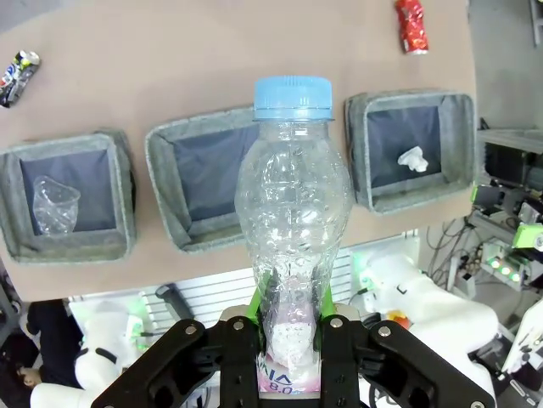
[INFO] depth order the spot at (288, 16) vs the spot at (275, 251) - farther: The spot at (288, 16)
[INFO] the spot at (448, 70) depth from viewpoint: 23.5 in
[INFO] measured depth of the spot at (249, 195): 3.9 in
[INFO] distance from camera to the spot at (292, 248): 3.9 in
